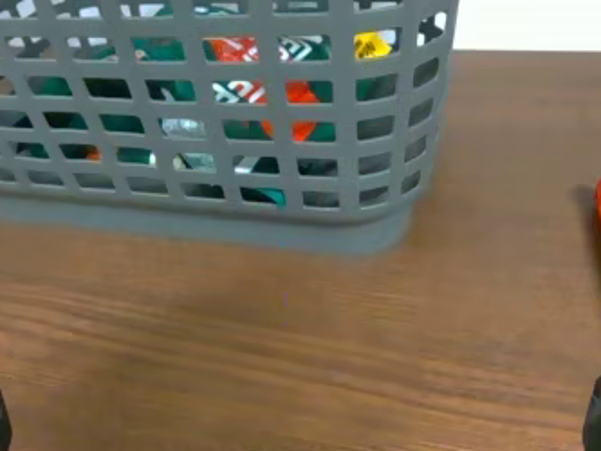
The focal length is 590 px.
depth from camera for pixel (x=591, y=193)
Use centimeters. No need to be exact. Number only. 39
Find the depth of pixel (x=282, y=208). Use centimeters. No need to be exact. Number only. 33
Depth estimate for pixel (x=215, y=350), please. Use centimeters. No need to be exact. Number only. 32
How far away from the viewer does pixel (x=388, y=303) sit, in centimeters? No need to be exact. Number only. 33
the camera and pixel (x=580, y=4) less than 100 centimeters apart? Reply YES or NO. YES
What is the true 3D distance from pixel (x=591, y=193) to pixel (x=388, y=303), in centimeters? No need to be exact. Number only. 17
